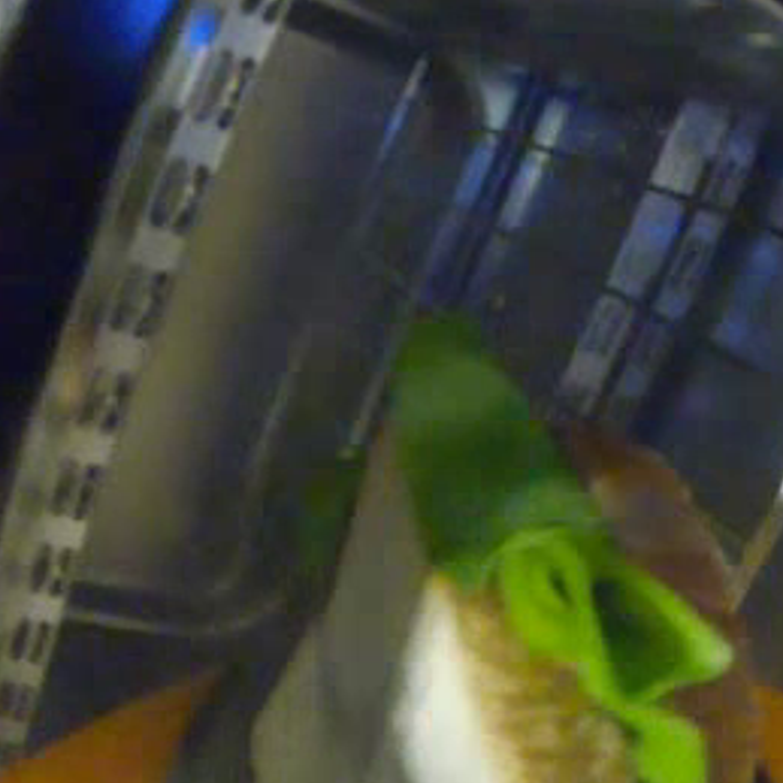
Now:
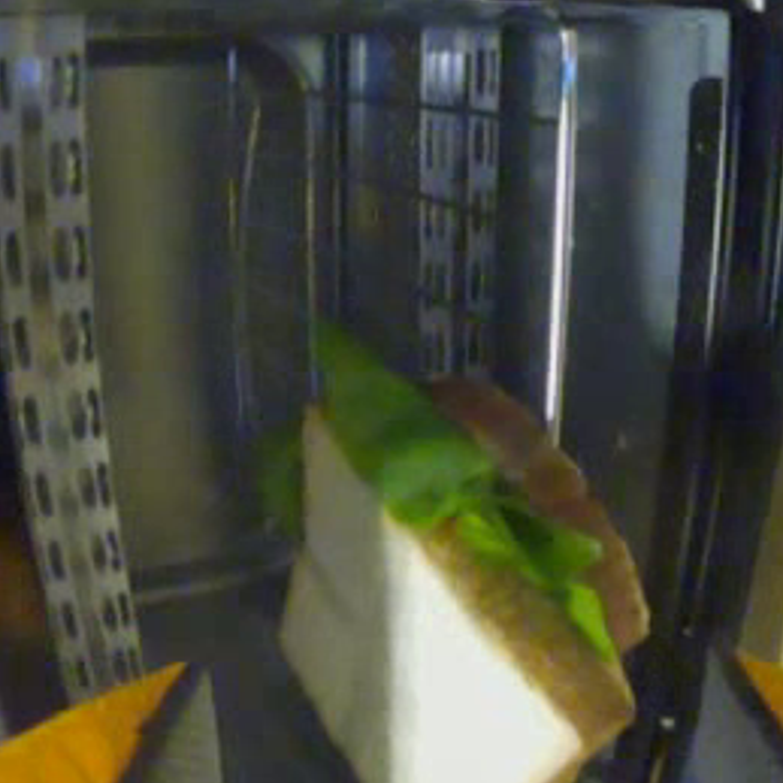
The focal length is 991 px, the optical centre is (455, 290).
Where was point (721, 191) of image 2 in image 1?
out of view
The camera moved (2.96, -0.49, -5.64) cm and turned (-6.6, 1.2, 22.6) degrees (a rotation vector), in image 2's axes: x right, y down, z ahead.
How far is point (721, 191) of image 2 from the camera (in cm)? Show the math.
In image 1: out of view, so can't triangulate
Depth by eye ≈ 21.5 cm
